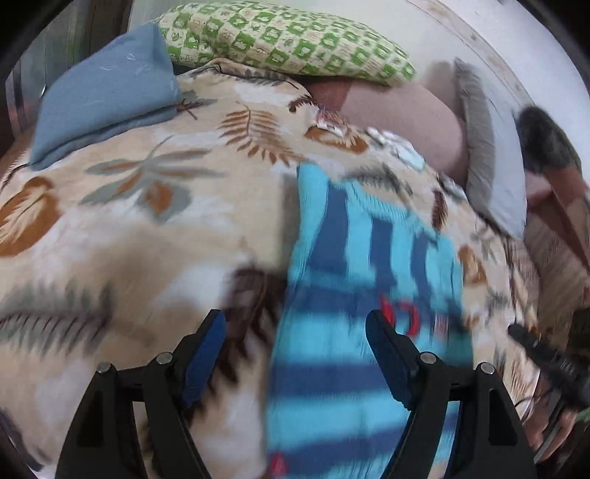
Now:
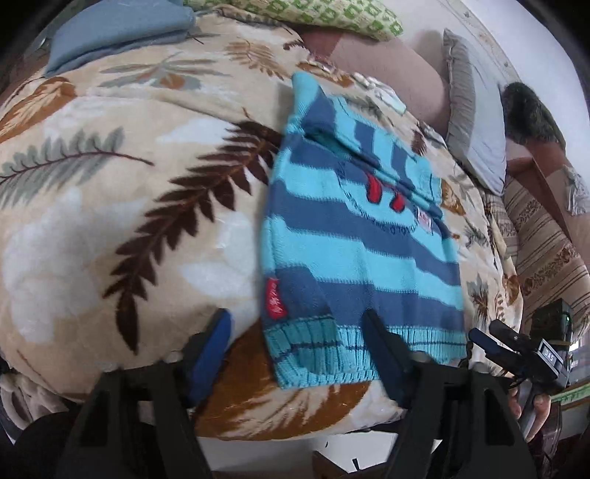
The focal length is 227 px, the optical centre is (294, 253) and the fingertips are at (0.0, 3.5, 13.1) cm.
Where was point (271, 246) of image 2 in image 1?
[274, 429]
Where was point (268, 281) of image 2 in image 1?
[272, 457]
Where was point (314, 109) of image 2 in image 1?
[322, 239]
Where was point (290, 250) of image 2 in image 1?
[292, 429]
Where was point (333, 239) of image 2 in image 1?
[335, 404]
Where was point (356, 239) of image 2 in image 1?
[359, 394]
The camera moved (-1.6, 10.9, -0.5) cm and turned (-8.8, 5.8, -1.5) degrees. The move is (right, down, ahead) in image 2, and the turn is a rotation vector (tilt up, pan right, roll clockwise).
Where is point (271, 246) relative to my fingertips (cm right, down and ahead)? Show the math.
Match in image 1: (274, 429)
Lens distortion: too large to triangulate
Estimated depth ≈ 14.6 cm
Right of the camera = (x − centre x) × depth / focal length = (271 − 294) × 14.6 / 227 = -1.5 cm
Down from the camera = (y − centre y) × depth / focal length = (246 − 253) × 14.6 / 227 = -0.5 cm
Offset = (right, down, depth) − fingertips = (-1.5, -0.5, 14.6) − (0.0, 3.5, 13.1) = (-1.5, -4.0, 1.5) cm
Between the fingers? no
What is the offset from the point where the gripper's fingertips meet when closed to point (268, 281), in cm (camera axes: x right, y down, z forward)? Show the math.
Match in image 1: (272, 457)
Lens distortion: too large to triangulate
Estimated depth ≈ 13.5 cm
Right of the camera = (x − centre x) × depth / focal length = (268 − 294) × 13.5 / 227 = -1.5 cm
Down from the camera = (y − centre y) × depth / focal length = (281 − 253) × 13.5 / 227 = 1.7 cm
Offset = (right, down, depth) − fingertips = (-1.5, 1.7, 13.5) − (0.0, 3.5, 13.1) = (-1.5, -1.8, 0.4) cm
Between the fingers? maybe
